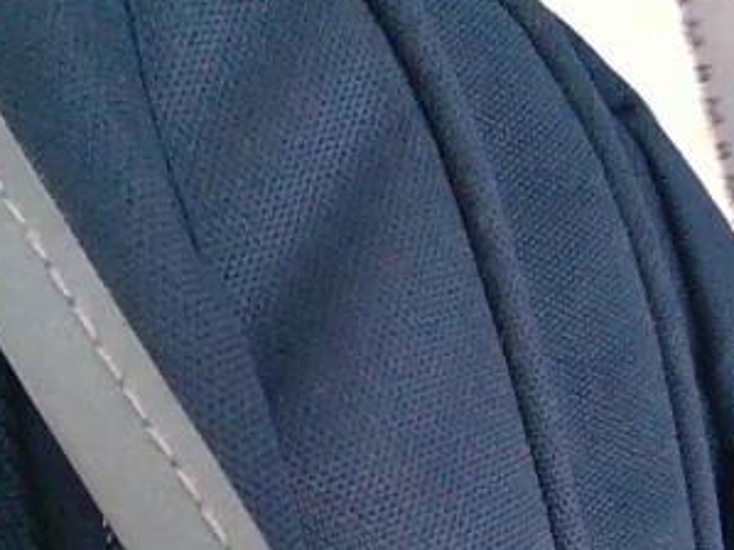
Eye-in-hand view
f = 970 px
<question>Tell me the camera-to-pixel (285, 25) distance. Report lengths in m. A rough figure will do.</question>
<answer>Pixel (285, 25) appears at a camera distance of 0.11 m.</answer>
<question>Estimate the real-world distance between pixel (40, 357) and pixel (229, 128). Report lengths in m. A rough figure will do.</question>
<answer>The distance separating pixel (40, 357) and pixel (229, 128) is roughly 0.04 m.</answer>
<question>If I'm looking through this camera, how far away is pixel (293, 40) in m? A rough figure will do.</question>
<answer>Pixel (293, 40) has a depth from the camera of 0.11 m.</answer>
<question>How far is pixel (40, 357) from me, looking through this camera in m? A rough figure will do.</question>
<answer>Along the camera's viewing axis, pixel (40, 357) is 0.07 m out.</answer>
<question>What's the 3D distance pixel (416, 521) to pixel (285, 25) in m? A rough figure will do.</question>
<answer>Taking depth into account, pixel (416, 521) and pixel (285, 25) are 0.06 m apart.</answer>
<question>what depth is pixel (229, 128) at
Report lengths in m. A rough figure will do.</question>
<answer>The camera is separated from pixel (229, 128) by 0.11 m.</answer>
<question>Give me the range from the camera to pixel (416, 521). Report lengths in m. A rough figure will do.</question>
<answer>Pixel (416, 521) has a depth from the camera of 0.10 m.</answer>
